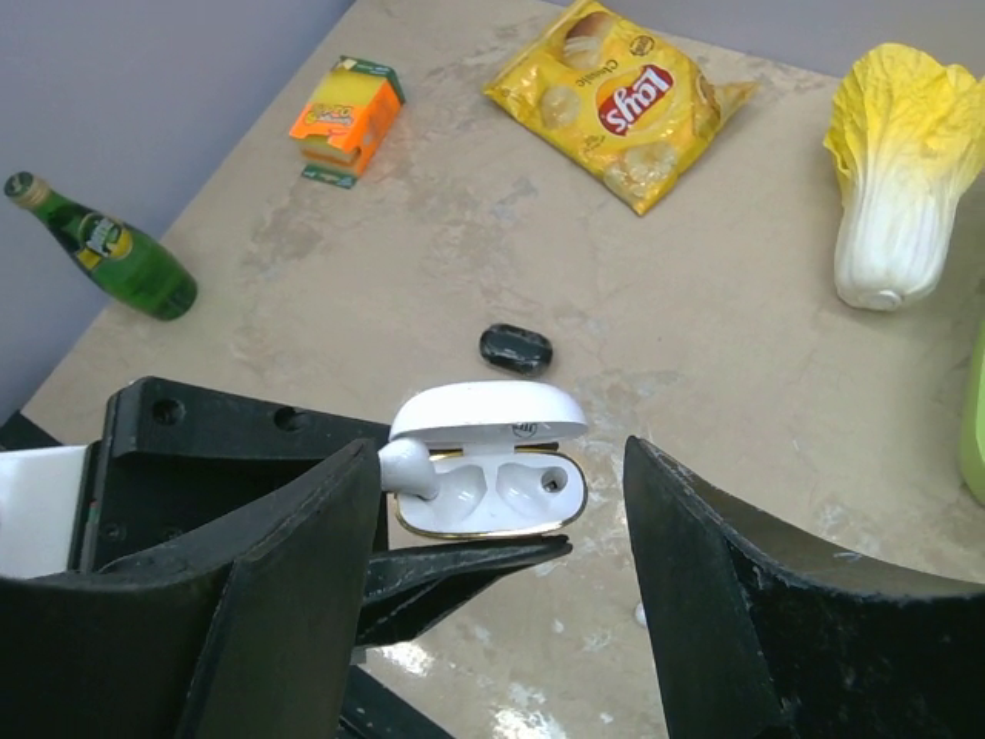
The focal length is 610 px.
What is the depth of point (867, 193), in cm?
47.6
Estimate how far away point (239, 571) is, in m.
0.071
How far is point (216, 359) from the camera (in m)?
0.608
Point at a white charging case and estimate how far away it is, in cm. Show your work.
Position in the image: (500, 485)
Endpoints: (485, 382), (494, 536)
Span in pixels = sqrt((494 - 485)^2 + (536 - 382)^2) = 154 px
Actual span ≈ 4.2 cm
Distance from the camera = focal length * actual span / span in pixels = 610 * 4.2 / 154 = 16.6 cm
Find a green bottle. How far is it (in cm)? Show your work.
Position in the image: (117, 254)
Endpoints: (83, 269), (113, 219)
Span in pixels = sqrt((113 - 83)^2 + (269 - 219)^2) = 58 px
Actual span ≈ 5.3 cm
Distance from the camera = focal length * actual span / span in pixels = 610 * 5.3 / 58 = 55.7 cm
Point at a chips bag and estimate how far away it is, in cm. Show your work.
Position in the image: (601, 85)
Endpoints: (568, 156), (658, 38)
Span in pixels = sqrt((658 - 568)^2 + (156 - 38)^2) = 148 px
Actual span ≈ 15.9 cm
Distance from the camera = focal length * actual span / span in pixels = 610 * 15.9 / 148 = 65.5 cm
